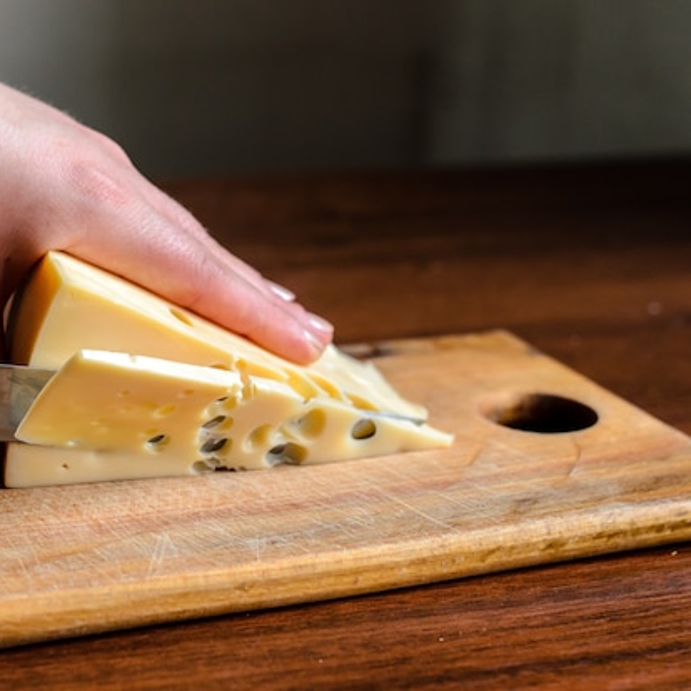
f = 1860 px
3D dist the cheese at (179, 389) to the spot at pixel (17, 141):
9.7 centimeters
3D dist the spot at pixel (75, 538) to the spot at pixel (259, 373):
9.1 centimeters
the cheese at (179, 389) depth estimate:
58.9 centimeters
